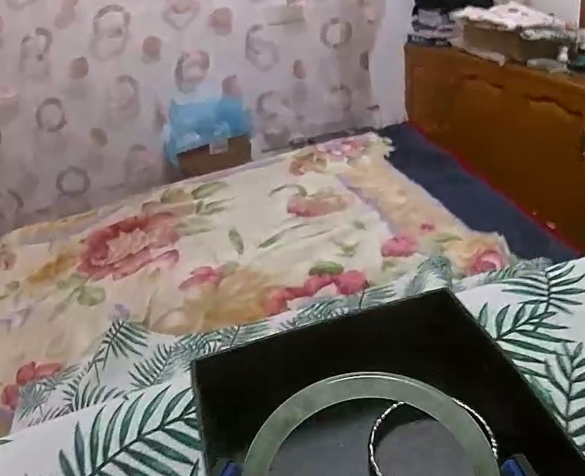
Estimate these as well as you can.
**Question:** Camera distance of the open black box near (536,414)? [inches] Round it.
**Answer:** Somewhere near 6 inches.

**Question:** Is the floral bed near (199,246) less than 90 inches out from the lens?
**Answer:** yes

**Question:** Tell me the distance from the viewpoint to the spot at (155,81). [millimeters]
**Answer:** Roughly 1818 millimeters.

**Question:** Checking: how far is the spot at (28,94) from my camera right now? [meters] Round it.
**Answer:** Close to 1.61 meters.

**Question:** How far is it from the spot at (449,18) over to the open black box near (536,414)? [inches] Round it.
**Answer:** That's roughly 80 inches.

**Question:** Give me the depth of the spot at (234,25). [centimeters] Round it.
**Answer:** 182 centimeters from the camera.

